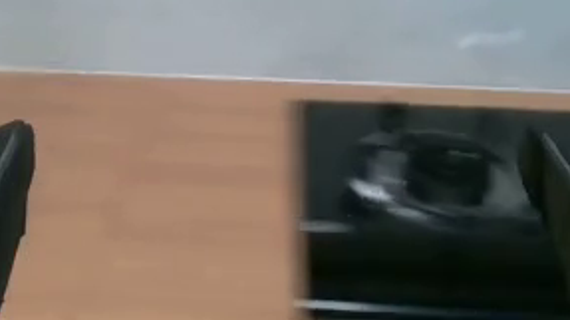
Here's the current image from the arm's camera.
Camera-to-spot at pixel <191, 130> range?
=> I'd estimate 809mm.
How far is the spot at pixel <40, 213> from where the picture was taken?
=> The depth is 650mm.
Along the viewing direction, how far away is the spot at pixel <96, 128>?
=> About 798mm.
distance from camera to the spot at pixel <324, 195>?
=> Roughly 708mm from the viewpoint.
In this picture, how far from the camera is the spot at pixel <308, 48>?
=> About 954mm from the camera.
Let me check the distance from the spot at pixel <324, 195> to the spot at pixel <342, 285>.
=> It's about 132mm.
Compute the norm of the vector from the spot at pixel <308, 48> to the spot at pixel <96, 128>.
=> About 335mm.
